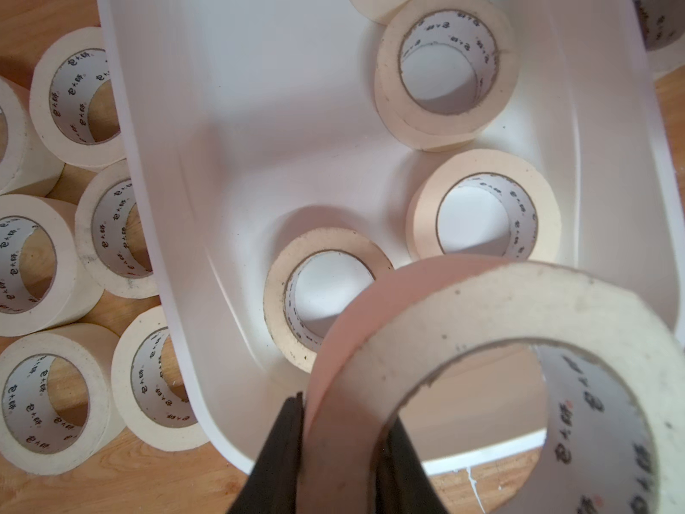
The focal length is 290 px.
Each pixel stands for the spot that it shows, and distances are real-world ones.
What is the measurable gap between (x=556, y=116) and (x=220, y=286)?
0.313 m

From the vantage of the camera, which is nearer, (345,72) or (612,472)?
(612,472)

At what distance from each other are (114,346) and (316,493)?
297mm

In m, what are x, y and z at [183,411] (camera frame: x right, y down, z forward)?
(-0.146, 0.133, 0.264)

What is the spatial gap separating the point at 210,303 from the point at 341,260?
0.381 ft

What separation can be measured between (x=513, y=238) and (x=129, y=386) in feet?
1.166

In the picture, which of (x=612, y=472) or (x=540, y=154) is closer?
(x=612, y=472)

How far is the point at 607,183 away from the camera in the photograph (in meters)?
0.220

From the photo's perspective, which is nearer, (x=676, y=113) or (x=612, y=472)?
(x=612, y=472)

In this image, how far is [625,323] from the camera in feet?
0.219

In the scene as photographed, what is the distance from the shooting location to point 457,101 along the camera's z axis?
0.267 metres

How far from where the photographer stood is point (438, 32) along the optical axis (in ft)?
0.825

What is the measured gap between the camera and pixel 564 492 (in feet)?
0.306

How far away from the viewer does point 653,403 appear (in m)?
0.069

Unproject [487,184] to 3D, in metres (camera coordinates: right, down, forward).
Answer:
(0.128, -0.060, 0.256)

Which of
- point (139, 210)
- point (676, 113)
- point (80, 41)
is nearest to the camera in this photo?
point (139, 210)

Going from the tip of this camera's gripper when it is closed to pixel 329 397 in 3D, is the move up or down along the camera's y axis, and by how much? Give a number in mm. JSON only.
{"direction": "up", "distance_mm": 21}

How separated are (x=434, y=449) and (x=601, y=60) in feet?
0.895

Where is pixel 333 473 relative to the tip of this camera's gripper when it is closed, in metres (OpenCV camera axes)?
(0.000, -0.005, -0.034)

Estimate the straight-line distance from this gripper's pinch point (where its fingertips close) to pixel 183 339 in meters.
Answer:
0.135

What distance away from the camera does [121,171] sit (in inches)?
9.56

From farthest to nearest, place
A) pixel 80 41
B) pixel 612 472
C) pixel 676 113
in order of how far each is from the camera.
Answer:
pixel 676 113 → pixel 80 41 → pixel 612 472

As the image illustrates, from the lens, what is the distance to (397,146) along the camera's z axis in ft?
0.880

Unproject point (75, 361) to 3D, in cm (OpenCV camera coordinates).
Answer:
(-23.1, 8.4, 24.5)

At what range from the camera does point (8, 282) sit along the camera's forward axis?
27.0 centimetres

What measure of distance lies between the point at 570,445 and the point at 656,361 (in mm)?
42

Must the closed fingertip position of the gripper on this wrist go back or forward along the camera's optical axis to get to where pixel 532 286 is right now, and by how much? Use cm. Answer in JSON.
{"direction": "back", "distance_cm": 3.3}
